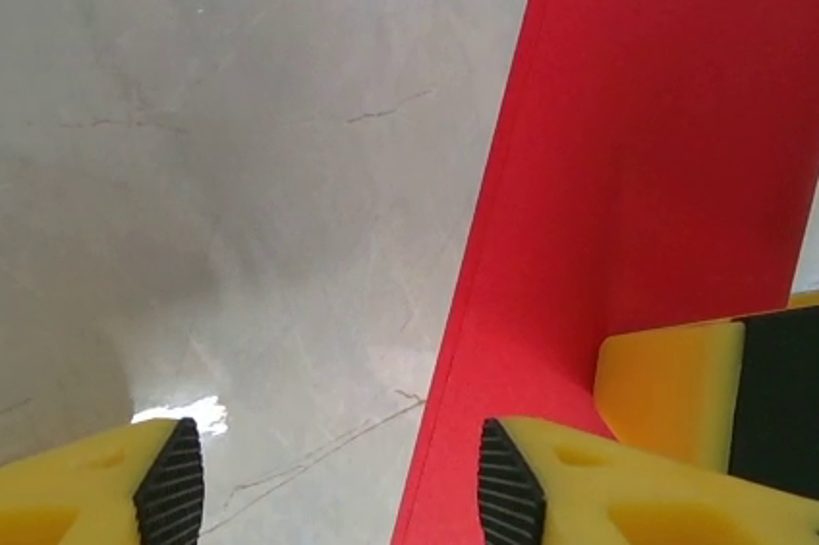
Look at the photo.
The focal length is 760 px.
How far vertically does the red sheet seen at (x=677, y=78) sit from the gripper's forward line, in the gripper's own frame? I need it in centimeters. 1.7 cm up.
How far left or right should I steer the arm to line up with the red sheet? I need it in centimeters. 7.5 cm to the right.
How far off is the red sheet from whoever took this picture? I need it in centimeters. Approx. 16.6 cm.
